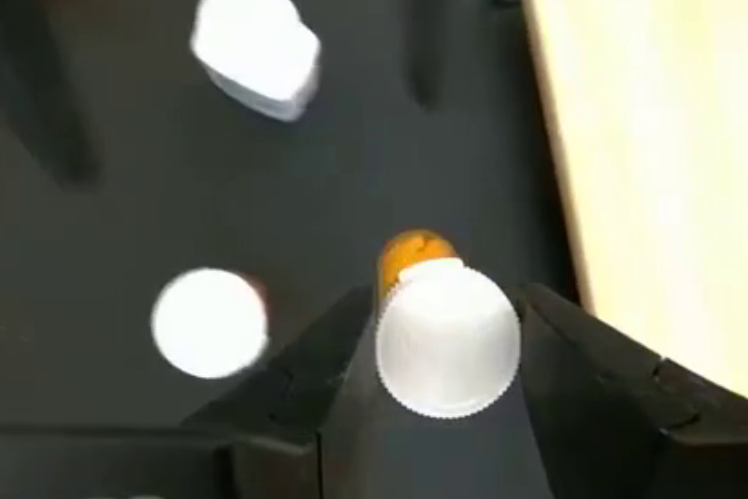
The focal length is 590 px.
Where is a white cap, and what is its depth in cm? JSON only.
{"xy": [211, 323], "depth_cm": 24.9}
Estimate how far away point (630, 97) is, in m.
0.294
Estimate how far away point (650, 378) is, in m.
0.069
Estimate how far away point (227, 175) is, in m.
0.317
